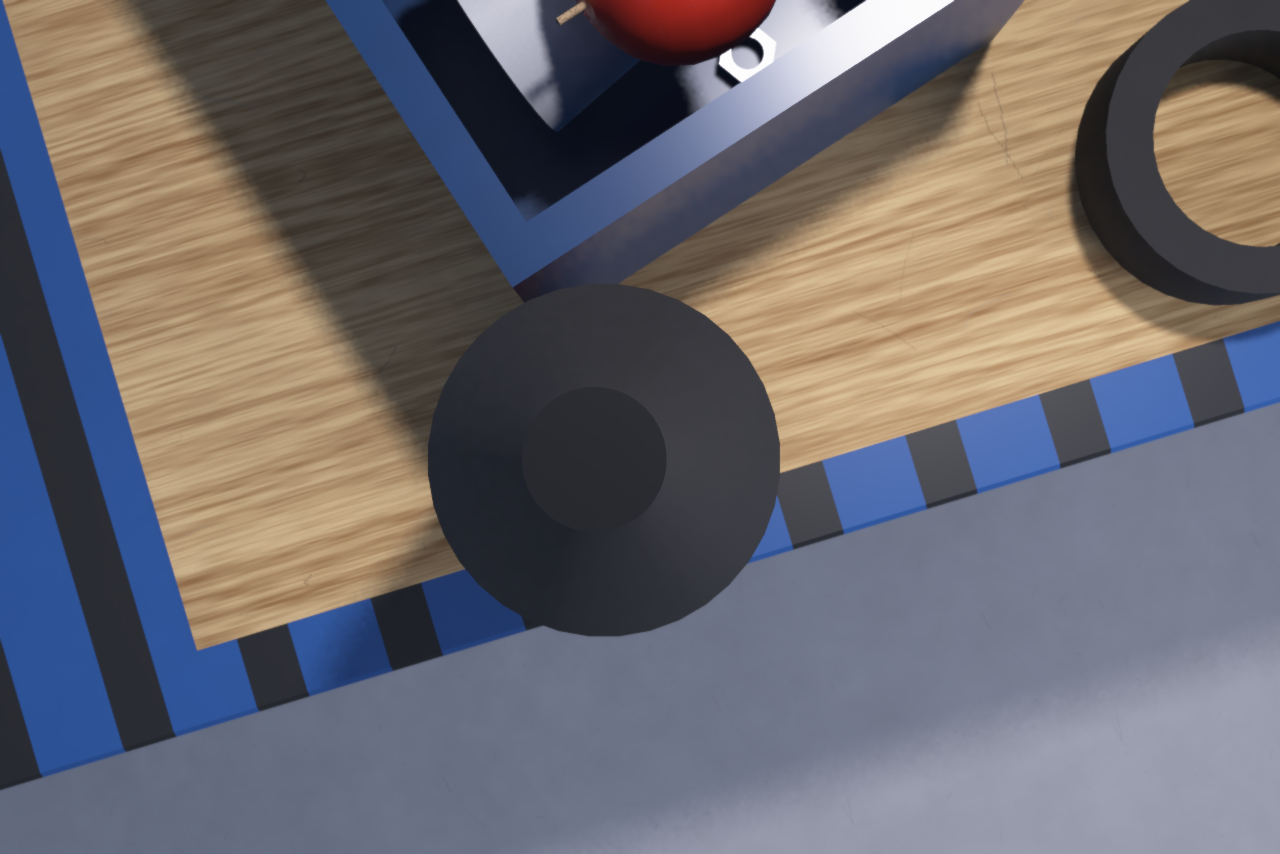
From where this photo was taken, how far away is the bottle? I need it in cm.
38.2
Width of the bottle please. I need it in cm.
8.6
